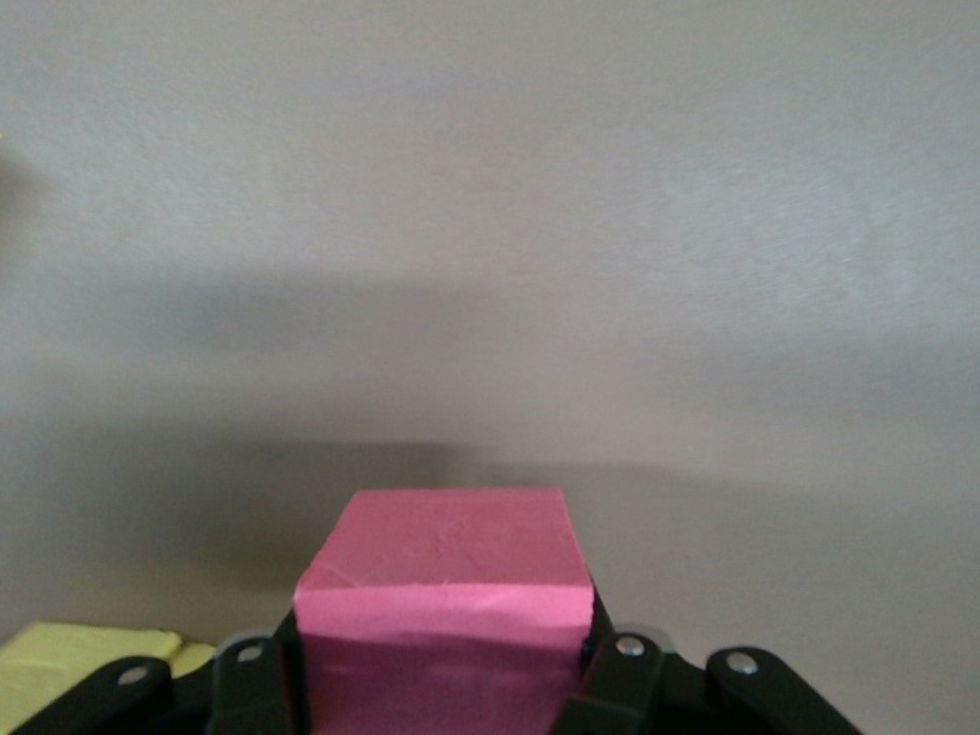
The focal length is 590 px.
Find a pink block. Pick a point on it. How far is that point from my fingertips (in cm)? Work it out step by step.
Where the fingertips would meet: pixel (454, 585), depth ≈ 16.4 cm
Pink block: pixel (444, 601), depth ≈ 11.5 cm
Ahead = object depth - fingertip depth = 11.5 - 16.4 = -4.9 cm
Right of the fingertips ≈ 0.1 cm
Down from the fingertips ≈ -1.5 cm
Total distance = √(ahead² + right² + down²) = √((-4.9)² + 0.1² + (-1.5)²) = 5.1 cm
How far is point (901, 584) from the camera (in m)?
0.233
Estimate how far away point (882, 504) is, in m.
0.228
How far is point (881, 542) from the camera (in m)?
0.230
